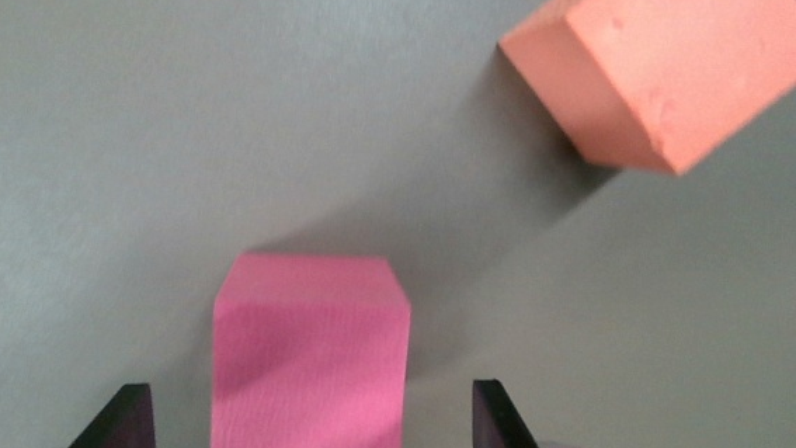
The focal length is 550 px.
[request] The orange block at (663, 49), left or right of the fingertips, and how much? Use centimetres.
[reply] 10.5cm right.
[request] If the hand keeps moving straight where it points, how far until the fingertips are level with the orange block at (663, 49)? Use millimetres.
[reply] 9mm.
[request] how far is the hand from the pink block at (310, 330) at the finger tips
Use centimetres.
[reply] 1.7cm.
